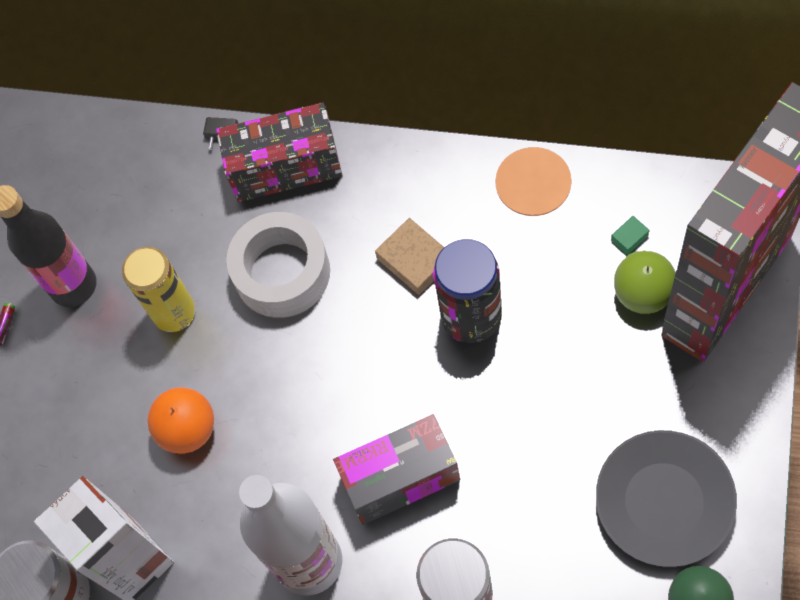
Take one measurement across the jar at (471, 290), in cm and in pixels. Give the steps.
Real span ≈ 6.9 cm
Edges: (436, 292), (500, 289)
Span in pixels = √((500 - 436)² + (292 - 289)²) = 64 px
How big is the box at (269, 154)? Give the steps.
Real span ≈ 13.2 cm
Edges: (224, 166), (333, 139)
Span in pixels = √((333 - 224)² + (166 - 139)²) = 112 px
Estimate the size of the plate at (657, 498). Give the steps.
Real span ≈ 14.9 cm
Edges: (595, 498), (736, 498)
Span in pixels = 736 - 595 = 141 px
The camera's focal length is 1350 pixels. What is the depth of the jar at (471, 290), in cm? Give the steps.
Distance from the camera = focal length × real span / span in pixels = 1350 × 6.9 / 64 = 145.5 cm
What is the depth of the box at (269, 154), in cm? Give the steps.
Distance from the camera = focal length × real span / span in pixels = 1350 × 13.2 / 112 = 159.1 cm
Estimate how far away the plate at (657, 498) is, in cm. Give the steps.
Distance from the camera = focal length × real span / span in pixels = 1350 × 14.9 / 141 = 142.7 cm
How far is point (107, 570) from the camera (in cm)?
135.8
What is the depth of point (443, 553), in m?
1.352
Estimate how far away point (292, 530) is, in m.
1.268
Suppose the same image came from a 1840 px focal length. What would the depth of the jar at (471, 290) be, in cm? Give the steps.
Distance from the camera = focal length × real span / span in pixels = 1840 × 6.9 / 64 = 198.4 cm
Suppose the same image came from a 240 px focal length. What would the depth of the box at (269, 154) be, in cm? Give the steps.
Distance from the camera = focal length × real span / span in pixels = 240 × 13.2 / 112 = 28.3 cm
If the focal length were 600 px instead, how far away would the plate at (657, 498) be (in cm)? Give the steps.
Distance from the camera = focal length × real span / span in pixels = 600 × 14.9 / 141 = 63.4 cm
